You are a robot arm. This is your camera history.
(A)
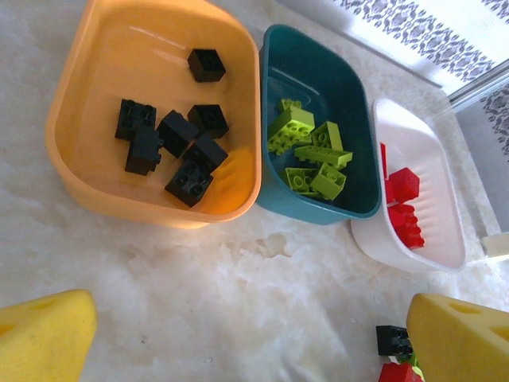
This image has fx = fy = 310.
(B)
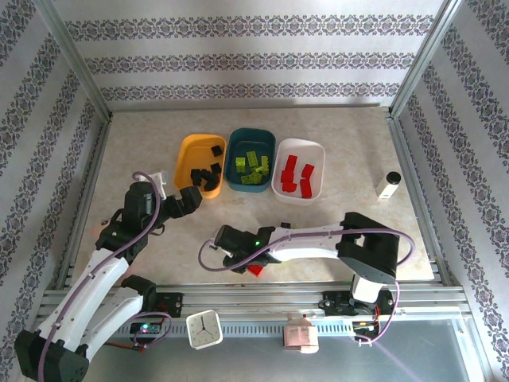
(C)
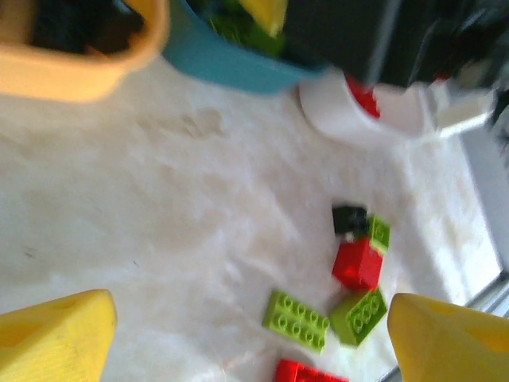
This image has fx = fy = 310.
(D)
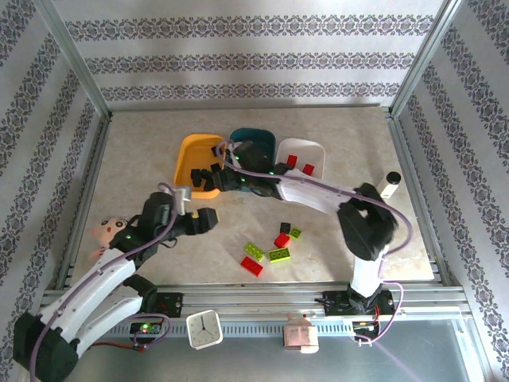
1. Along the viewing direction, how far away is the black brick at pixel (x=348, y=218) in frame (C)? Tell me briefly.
I'd estimate 0.322 m.
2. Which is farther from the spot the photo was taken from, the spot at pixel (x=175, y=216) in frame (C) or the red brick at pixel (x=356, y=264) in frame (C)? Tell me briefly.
Probably the red brick at pixel (x=356, y=264) in frame (C).
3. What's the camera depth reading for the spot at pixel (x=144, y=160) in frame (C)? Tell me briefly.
0.226 m.
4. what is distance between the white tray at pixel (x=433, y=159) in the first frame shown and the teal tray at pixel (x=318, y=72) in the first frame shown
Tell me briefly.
That's roughly 0.235 m.
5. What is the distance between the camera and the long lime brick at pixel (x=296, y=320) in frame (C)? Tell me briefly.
Close to 0.262 m.
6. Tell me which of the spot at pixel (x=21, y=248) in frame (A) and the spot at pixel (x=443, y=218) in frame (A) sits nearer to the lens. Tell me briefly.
That's the spot at pixel (x=21, y=248) in frame (A).
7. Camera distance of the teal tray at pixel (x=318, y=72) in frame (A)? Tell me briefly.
Roughly 0.444 m from the viewpoint.
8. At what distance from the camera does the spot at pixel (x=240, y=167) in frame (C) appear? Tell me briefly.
0.276 m.
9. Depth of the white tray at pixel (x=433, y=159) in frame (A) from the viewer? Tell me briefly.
Looks like 0.496 m.
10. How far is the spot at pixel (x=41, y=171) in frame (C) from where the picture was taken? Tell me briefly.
Depth: 0.186 m.
